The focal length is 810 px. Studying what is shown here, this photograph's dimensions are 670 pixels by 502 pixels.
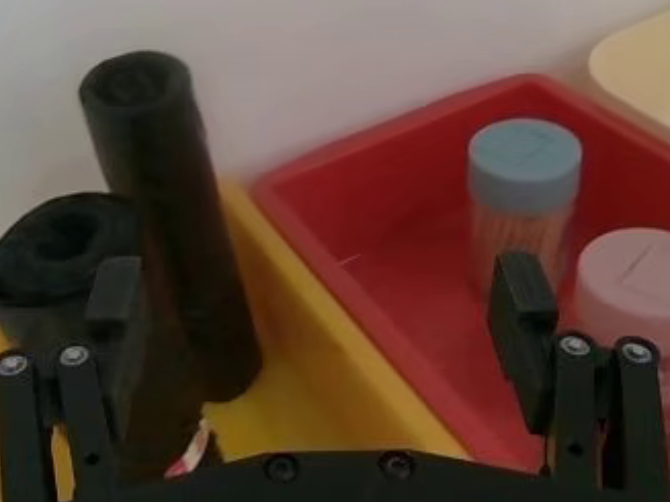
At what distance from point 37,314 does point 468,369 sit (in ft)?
0.774

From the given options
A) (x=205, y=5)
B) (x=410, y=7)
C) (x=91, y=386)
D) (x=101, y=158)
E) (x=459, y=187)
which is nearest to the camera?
(x=91, y=386)

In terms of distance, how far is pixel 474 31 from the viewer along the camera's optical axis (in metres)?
0.441

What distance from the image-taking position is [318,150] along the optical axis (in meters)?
0.420

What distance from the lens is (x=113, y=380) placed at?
5.91 inches

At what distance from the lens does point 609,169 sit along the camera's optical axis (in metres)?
0.421

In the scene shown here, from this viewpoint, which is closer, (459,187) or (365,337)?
(365,337)

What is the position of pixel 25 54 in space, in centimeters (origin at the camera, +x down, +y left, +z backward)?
(-8.4, 13.2, -33.4)

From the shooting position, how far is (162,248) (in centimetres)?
31.6

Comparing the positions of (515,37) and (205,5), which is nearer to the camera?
(205,5)

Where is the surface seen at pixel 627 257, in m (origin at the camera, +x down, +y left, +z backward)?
(0.002, -0.112, -0.316)

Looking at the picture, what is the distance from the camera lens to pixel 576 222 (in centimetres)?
45.2

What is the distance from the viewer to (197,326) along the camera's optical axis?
13.73 inches

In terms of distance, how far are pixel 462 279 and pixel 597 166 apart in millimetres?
92

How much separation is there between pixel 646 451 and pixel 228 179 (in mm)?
304

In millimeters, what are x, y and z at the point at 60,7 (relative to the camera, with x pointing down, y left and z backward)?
(-103, 116, -330)

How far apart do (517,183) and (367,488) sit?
0.264 metres

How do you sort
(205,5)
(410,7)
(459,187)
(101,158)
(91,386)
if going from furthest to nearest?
(459,187)
(410,7)
(205,5)
(101,158)
(91,386)

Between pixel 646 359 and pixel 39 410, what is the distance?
0.111m

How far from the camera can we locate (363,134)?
0.429 metres

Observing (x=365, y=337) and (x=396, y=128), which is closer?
(x=365, y=337)

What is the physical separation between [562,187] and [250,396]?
174 millimetres

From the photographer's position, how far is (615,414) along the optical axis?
14.9 centimetres
